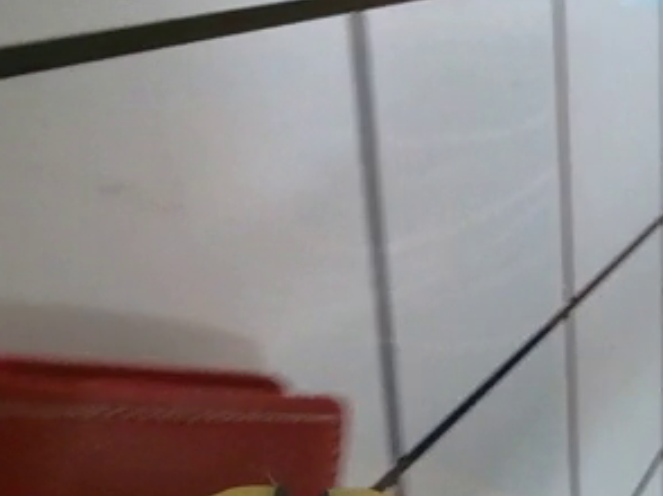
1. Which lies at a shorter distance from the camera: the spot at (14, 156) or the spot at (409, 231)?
the spot at (14, 156)
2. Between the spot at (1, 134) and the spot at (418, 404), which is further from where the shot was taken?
Looks like the spot at (418, 404).
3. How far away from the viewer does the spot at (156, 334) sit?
Maybe 133 millimeters.
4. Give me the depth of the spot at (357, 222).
Approximately 175 millimeters.
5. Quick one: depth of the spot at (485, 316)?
I'd say 226 millimeters.
